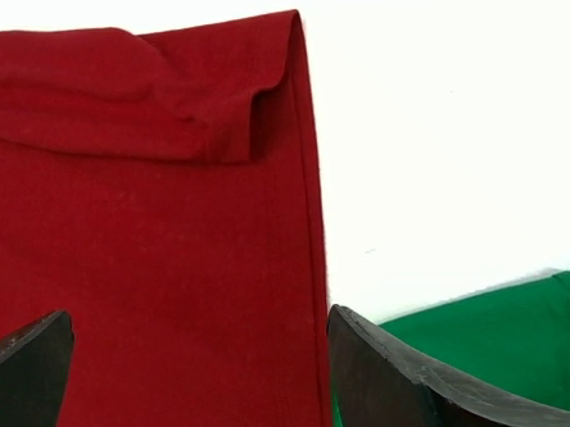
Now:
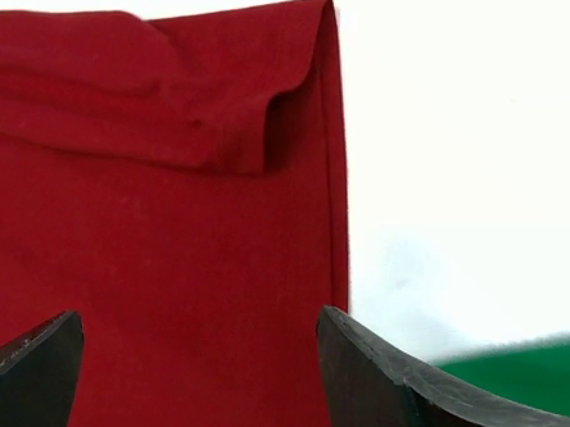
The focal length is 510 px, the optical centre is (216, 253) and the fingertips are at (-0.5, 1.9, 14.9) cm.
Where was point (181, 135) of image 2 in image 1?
[174, 131]
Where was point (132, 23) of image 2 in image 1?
[125, 38]
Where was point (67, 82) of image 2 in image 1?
[65, 92]
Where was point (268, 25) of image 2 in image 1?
[246, 35]
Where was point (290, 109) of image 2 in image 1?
[268, 106]
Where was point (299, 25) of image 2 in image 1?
[273, 34]
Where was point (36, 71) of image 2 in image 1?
[35, 83]
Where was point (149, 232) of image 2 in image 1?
[145, 222]
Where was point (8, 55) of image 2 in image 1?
[8, 70]
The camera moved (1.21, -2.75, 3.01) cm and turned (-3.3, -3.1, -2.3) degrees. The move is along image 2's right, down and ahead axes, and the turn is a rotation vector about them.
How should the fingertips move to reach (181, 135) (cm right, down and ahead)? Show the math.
Match in image 1: (174, 131)
Lens distortion: small
With the camera's turn undone = (174, 131) rotated by (3.3, 3.1, 2.3) degrees = (207, 99)
Shift in y = 99 − 135 = -36 px
Pixels from centre = 99 − 253 = -154 px
Depth = (focal length × move down − pixels from centre × move ahead) ÷ shift = (510 × (-2.75) − (-154) × 3.01) ÷ (-36) = (-1402.5 − (-463.54)) ÷ (-36) = -938.96 ÷ (-36) = 26.1 cm
Right of the camera = (x − centre x) × depth ÷ focal length = (181 − 216) × 26.1 ÷ 510 = -1.8 cm
Down from the camera = (y − centre y) × depth ÷ focal length = (135 − 253) × 26.1 ÷ 510 = -6.0 cm
Offset = (right, down, depth) − fingertips = (-1.8, -6.0, 26.1) − (-0.5, 1.9, 14.9) = (-1.3, -7.9, 11.2) cm
Would the fingertips close on that exact spot? no
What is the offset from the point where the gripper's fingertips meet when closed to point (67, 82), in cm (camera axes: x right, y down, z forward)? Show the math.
Match in image 1: (65, 92)
Lens distortion: small
With the camera's turn undone = (65, 92) rotated by (3.3, 3.1, 2.3) degrees = (99, 56)
Shift in x = 99 − 67 = 32 px
Pixels from centre = 99 − 216 = -117 px
Depth = (focal length × move right − pixels from centre × move ahead) ÷ shift = (510 × 1.21 − (-117) × 3.01) ÷ 32 = (617.1 − (-352.17)) ÷ 32 = 969.27 ÷ 32 = 30.3 cm
Right of the camera ≈ -9.0 cm
Down from the camera ≈ -10.3 cm
Offset = (right, down, depth) − fingertips = (-9.0, -10.3, 30.3) − (-0.5, 1.9, 14.9) = (-8.5, -12.2, 15.4) cm
Would the fingertips close on that exact spot? no
